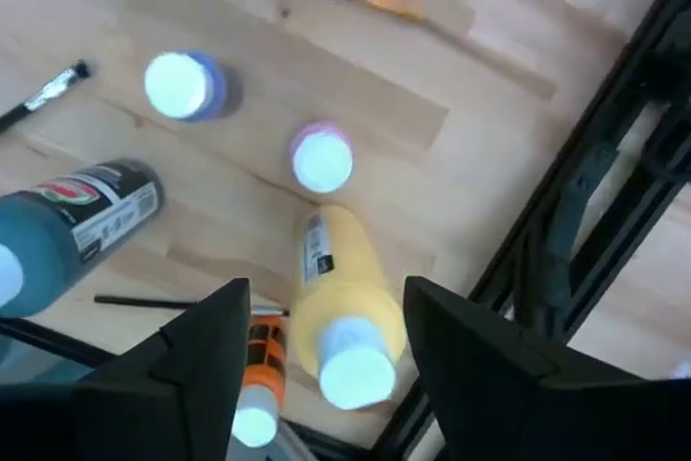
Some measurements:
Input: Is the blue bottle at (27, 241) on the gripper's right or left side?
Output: Pretty sure it's left.
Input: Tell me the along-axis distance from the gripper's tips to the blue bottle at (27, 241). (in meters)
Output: Estimated 0.052 meters.
